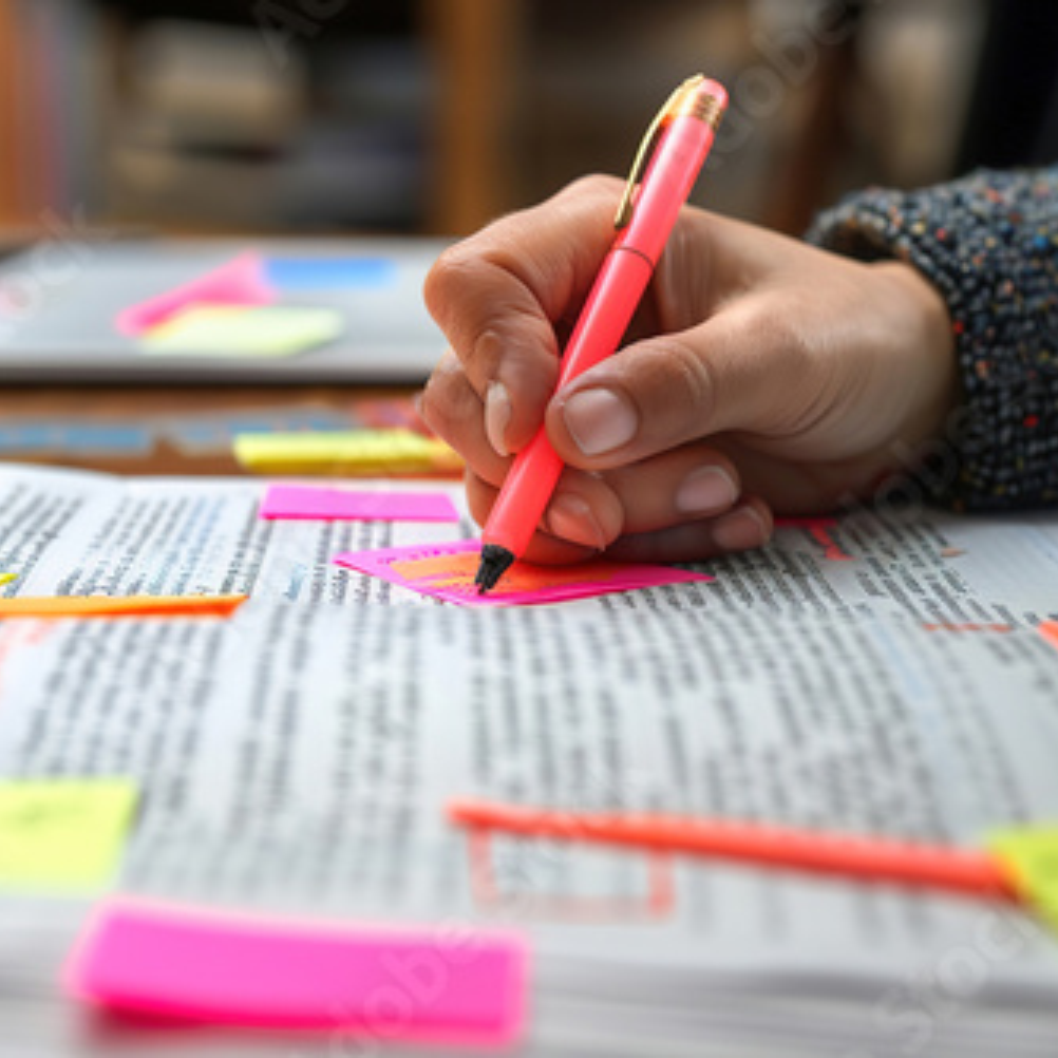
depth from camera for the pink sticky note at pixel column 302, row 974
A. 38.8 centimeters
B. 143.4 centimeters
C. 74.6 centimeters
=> A. 38.8 centimeters
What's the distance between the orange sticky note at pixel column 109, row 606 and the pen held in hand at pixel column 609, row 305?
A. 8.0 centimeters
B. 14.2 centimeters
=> B. 14.2 centimeters
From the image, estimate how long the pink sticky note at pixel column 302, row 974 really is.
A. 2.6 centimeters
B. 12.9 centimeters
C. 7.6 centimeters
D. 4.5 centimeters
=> C. 7.6 centimeters
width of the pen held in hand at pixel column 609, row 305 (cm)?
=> 1.0 centimeters
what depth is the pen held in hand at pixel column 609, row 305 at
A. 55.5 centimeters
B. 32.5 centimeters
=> A. 55.5 centimeters
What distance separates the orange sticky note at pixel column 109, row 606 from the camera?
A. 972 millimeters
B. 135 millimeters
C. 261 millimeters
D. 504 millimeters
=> D. 504 millimeters
